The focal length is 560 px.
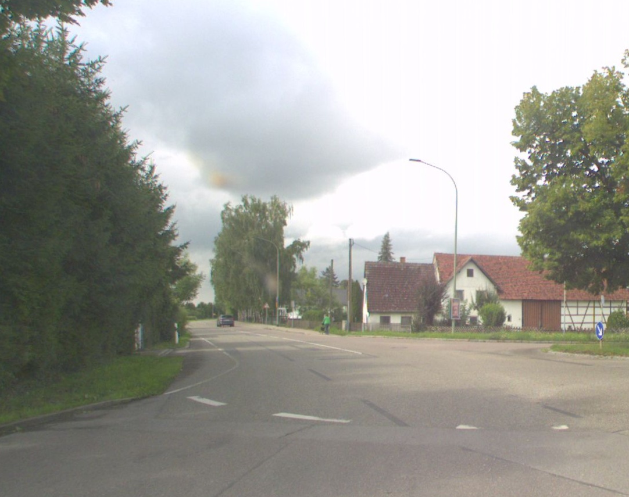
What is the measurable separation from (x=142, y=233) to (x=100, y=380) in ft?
12.7

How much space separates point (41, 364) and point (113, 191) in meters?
5.53

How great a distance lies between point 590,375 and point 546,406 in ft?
14.2

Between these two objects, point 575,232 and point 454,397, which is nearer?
point 454,397

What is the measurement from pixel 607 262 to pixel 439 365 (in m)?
10.6

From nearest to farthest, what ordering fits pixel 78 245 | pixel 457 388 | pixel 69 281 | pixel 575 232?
1. pixel 457 388
2. pixel 69 281
3. pixel 78 245
4. pixel 575 232

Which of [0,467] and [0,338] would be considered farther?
[0,338]

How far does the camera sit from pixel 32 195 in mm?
11117

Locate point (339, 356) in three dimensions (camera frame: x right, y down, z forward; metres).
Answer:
(0.99, 3.73, 19.93)

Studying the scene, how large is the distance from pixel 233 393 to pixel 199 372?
18.1 feet

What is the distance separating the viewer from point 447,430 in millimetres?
6831

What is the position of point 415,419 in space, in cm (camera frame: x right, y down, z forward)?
(143, 239, 774)

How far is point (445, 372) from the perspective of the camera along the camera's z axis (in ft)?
44.4

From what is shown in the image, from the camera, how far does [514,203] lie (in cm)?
1967

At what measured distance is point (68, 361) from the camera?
15.1 m

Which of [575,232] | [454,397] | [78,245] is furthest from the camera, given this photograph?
[575,232]

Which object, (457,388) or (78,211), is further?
(78,211)

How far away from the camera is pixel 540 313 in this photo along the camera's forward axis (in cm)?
5445

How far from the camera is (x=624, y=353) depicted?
15.6 m

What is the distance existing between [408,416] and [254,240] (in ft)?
249

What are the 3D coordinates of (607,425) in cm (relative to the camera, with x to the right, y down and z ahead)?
(374, 224, 643)

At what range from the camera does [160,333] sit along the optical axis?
34704 mm

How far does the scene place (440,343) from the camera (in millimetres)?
27371
